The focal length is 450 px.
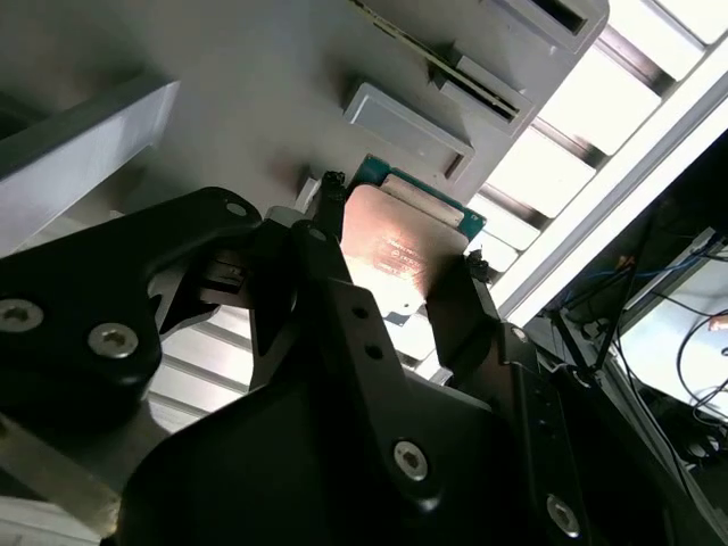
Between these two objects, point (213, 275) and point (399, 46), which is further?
point (399, 46)

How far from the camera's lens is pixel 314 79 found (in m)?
0.190

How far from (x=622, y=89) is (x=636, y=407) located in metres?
1.061

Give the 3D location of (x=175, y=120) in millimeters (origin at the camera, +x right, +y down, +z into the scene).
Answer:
(-83, -68, 201)

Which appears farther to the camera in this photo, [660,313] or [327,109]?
[660,313]

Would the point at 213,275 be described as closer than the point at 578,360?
Yes

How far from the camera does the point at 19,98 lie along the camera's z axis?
19.6 centimetres

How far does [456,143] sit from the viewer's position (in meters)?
0.193

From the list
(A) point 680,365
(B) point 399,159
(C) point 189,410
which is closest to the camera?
(B) point 399,159

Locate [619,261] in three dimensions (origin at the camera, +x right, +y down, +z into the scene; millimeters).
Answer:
(719, -28, 1253)

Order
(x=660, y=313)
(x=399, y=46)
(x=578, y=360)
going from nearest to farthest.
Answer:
(x=399, y=46), (x=578, y=360), (x=660, y=313)

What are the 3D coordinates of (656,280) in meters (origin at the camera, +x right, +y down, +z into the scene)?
(0.653, 0.021, 0.990)

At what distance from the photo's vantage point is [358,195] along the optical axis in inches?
5.31

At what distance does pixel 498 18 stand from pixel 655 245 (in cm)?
121.5

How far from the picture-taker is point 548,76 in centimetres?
18.9

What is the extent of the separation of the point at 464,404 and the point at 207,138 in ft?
0.563

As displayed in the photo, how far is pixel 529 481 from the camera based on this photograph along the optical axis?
0.070m

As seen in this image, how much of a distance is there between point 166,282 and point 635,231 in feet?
4.437

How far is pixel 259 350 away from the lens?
0.339 feet

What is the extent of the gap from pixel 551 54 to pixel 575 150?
5.1 cm

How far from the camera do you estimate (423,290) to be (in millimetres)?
155

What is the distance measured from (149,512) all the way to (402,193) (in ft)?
0.348

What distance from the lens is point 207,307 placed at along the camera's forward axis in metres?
0.103
